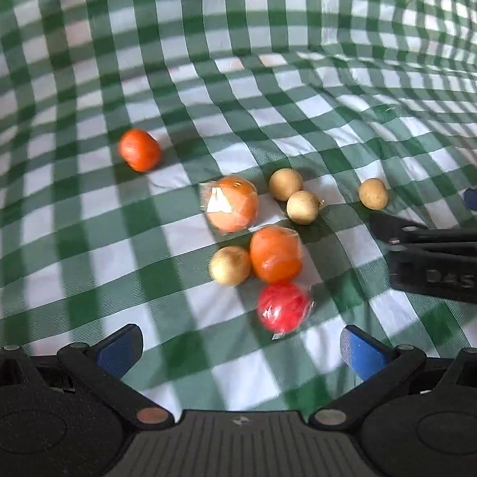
If the bare orange fruit at (140, 150) were nudged slightly to the left from the camera's view, would the bare orange fruit at (140, 150) and the pale ball end up further apart or closer together? Answer: further apart
Suppose the pale ball and the bare orange fruit at (140, 150) swapped spots. In the image, which side of the bare orange fruit at (140, 150) would the pale ball then be on: left or right? Answer: left
Working up from the photo's lower edge, would the bare orange fruit at (140, 150) be met sooner than the pale ball? Answer: no
If the photo were rotated 90 degrees clockwise, which would be further right: the red wrapped fruit at (283, 307) or the bare orange fruit at (140, 150)? Answer: the bare orange fruit
